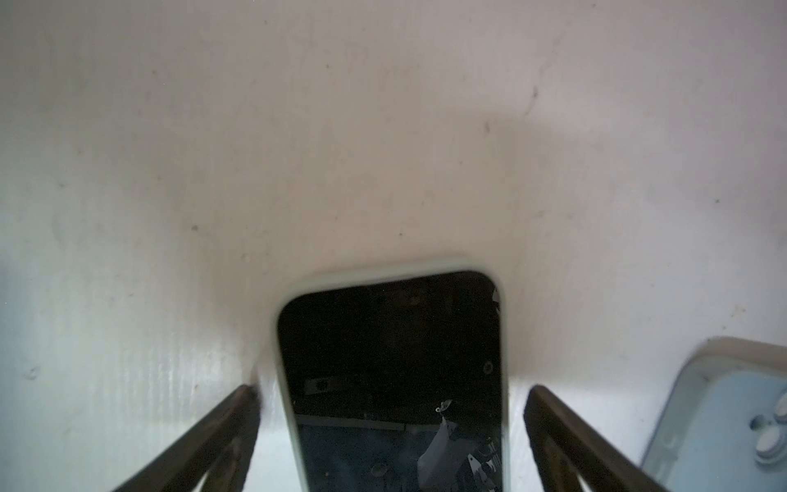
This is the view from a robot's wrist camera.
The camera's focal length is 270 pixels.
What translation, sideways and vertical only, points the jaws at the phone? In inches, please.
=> 0.0 inches to the left, 0.5 inches up
